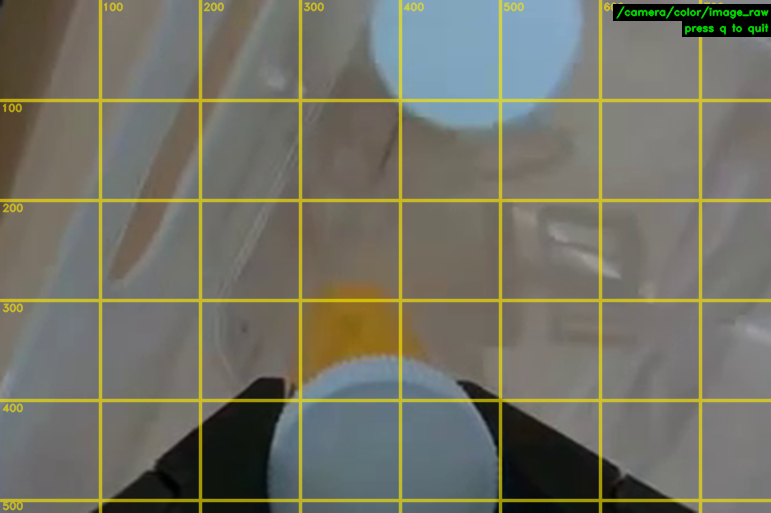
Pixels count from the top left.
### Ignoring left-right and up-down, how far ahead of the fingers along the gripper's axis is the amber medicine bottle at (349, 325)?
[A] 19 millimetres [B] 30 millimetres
A

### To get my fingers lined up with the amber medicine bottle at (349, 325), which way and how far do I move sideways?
3 millimetres left

